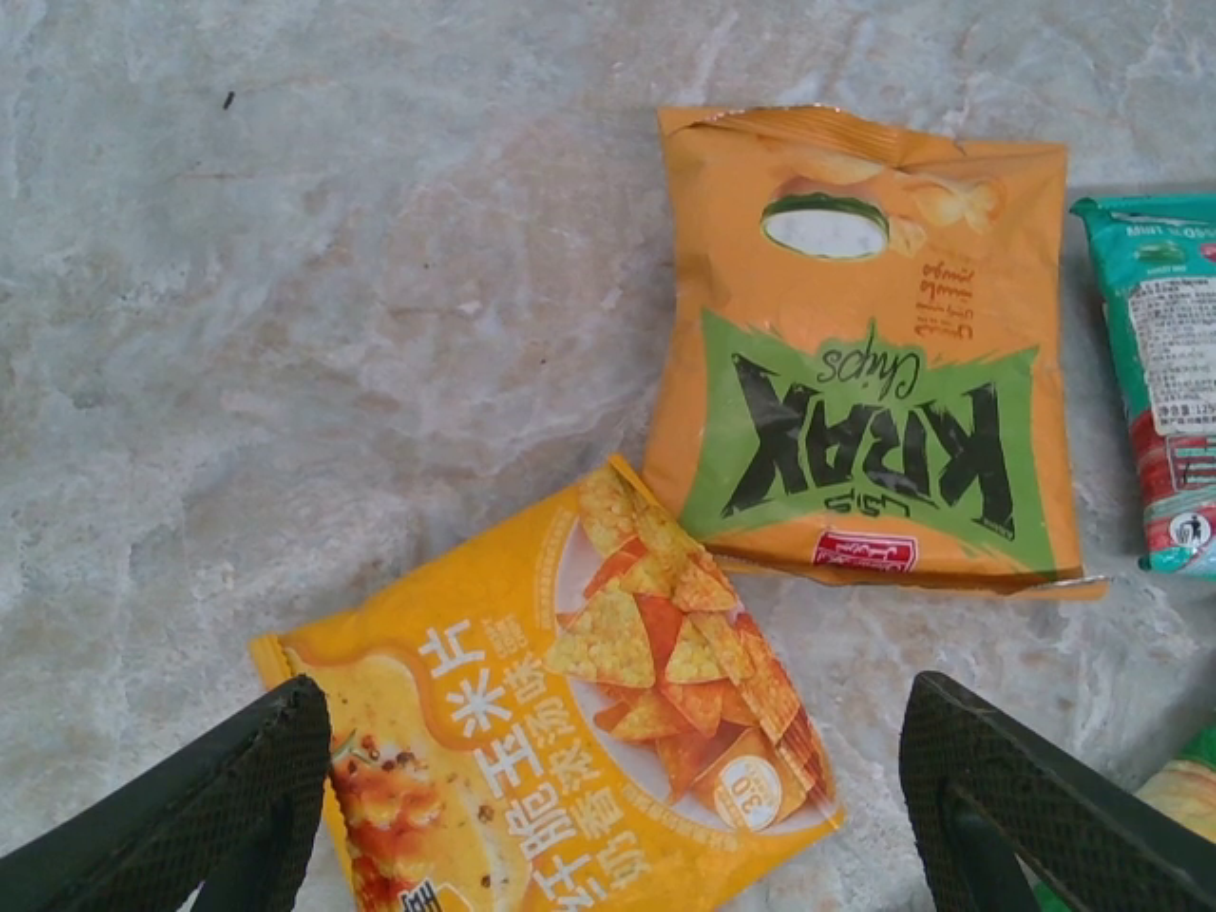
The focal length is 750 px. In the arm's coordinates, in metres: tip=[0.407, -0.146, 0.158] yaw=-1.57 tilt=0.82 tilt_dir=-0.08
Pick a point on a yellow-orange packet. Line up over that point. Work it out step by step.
Yellow-orange packet: pixel (515, 762)
Going straight down, the gripper lands at: (580, 720)
Offset right in the picture: about -0.019 m
Offset up in the picture: about -0.011 m
Picture right, in the arm's axes = (cos(yaw), sin(yaw)) = (cos(-1.57), sin(-1.57)) = (0.001, -1.000)
Picture up, in the arm's axes = (-sin(yaw), cos(yaw)) = (1.000, 0.001)
Move = offset right * picture right + offset up * picture up = -0.019 * (0.001, -1.000) + (-0.011) * (1.000, 0.001) = (-0.011, 0.019) m
Goal = tip + move = (0.407, -0.146) + (-0.011, 0.019) = (0.396, -0.127) m
Length of the move = sqrt((-0.011)^2 + 0.019^2) = 0.022 m
Lined up to begin with (within 0.02 m)? 0.022 >= 0.02, so no
